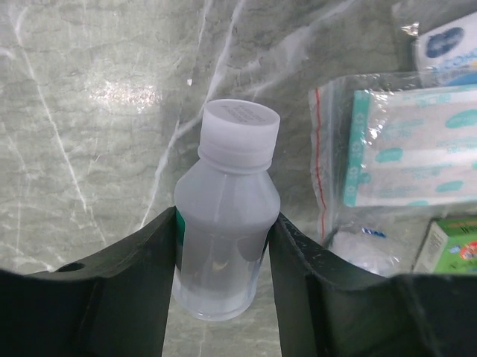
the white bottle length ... 0.099 metres
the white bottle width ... 0.041 metres
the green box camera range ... 0.171 metres
